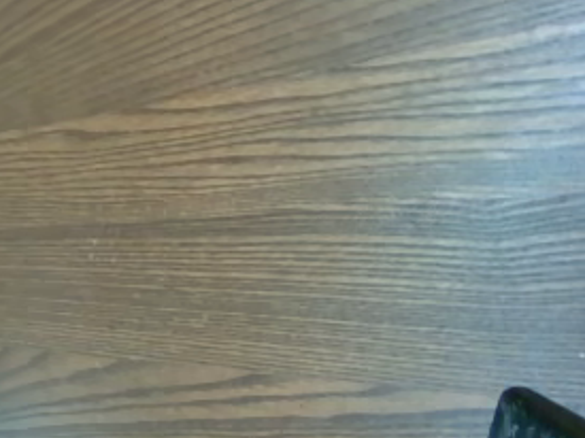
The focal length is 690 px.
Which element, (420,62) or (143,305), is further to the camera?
(143,305)

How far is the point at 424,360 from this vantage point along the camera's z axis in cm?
35.9

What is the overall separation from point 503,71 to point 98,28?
252mm

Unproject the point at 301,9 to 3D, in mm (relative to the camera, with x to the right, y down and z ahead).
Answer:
(4, -112, 369)

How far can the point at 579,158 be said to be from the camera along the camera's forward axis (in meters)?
0.32

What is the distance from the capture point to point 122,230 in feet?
1.46

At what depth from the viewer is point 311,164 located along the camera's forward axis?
0.38 m

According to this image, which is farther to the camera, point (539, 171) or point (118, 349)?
point (118, 349)

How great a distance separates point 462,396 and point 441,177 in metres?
0.10

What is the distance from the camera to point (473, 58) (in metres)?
0.33

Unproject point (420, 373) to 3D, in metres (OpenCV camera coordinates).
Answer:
(0.060, 0.075, 0.361)

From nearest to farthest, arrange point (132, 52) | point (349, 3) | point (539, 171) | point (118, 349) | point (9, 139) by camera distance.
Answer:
point (539, 171)
point (349, 3)
point (132, 52)
point (118, 349)
point (9, 139)

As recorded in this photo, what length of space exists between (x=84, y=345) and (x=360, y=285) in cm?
21.1

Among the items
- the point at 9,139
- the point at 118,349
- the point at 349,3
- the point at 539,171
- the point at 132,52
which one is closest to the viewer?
the point at 539,171

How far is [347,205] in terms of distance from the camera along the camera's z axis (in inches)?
14.54

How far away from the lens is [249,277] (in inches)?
15.78

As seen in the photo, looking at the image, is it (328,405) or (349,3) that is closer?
(349,3)

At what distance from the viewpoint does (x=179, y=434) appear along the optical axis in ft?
1.44

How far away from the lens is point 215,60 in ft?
1.30

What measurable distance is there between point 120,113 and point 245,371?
0.587ft

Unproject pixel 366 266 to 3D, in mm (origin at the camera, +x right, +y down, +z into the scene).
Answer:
(36, 24, 368)

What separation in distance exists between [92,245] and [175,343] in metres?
0.09

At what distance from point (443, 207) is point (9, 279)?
1.076 feet
